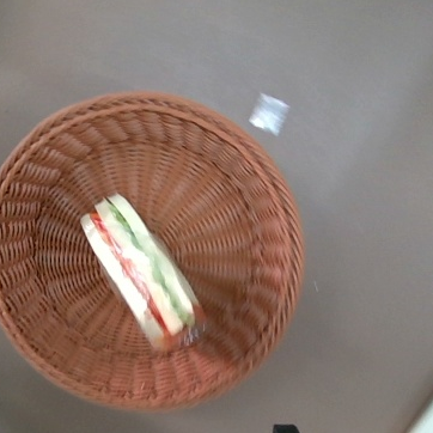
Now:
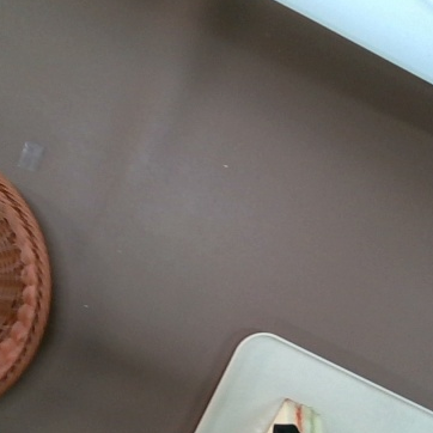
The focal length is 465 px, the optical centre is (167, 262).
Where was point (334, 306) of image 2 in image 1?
out of view
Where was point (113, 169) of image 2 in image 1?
[364, 132]
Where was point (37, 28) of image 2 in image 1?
out of view
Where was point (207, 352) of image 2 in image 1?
out of view
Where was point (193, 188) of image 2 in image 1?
out of view
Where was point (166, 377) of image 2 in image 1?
[394, 366]
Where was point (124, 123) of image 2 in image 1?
[385, 75]
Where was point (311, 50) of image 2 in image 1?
out of view
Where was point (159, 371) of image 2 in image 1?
[387, 359]
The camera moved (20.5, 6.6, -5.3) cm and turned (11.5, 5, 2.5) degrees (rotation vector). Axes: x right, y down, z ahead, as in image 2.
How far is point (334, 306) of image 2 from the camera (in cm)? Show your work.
In image 1: out of view, so can't triangulate
Depth by eye ≈ 53.8 cm
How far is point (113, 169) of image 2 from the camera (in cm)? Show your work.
In image 1: (364, 132)
Lens distortion: small
With the camera's turn undone = (364, 132) rotated by (-11.5, -5, -2.5) degrees = (308, 224)
Parallax in x = 308 − 113 = 195 px
Pixels from centre = 308 − 167 = 141 px
Depth = (focal length × move right − pixels from centre × move ahead) ÷ parallax = (465 × 20.5 − 141 × (-5.3)) ÷ 195 = (9532.5 − (-747.3)) ÷ 195 = 10279.8 ÷ 195 = 52.7 cm
